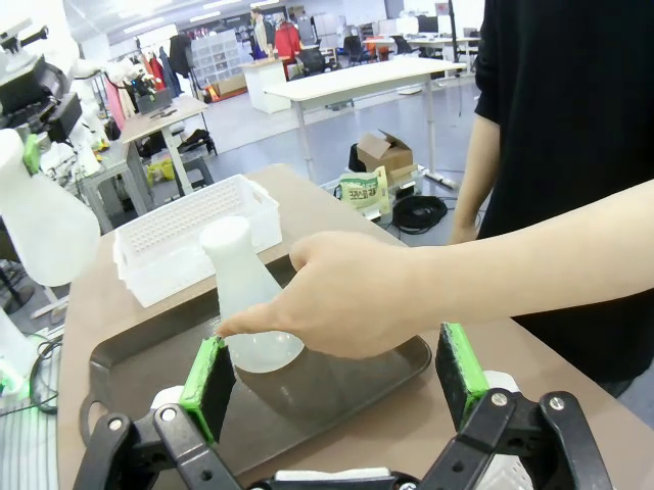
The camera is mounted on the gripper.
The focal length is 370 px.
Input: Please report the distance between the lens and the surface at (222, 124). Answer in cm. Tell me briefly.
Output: The surface at (222, 124) appears at a camera distance of 523.7 centimeters.
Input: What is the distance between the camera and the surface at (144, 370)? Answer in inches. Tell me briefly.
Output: The z-distance from the camera to the surface at (144, 370) is 17.6 inches.
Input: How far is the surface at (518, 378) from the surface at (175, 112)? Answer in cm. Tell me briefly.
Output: A string stretched from the surface at (518, 378) to the surface at (175, 112) would measure 249.5 centimeters.
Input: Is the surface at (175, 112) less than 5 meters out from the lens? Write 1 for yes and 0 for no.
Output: 1
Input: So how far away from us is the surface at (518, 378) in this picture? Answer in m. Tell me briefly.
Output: The range from the camera to the surface at (518, 378) is 0.351 meters.
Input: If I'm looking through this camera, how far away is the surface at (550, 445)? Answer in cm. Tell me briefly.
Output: The surface at (550, 445) has a depth from the camera of 7.6 centimeters.
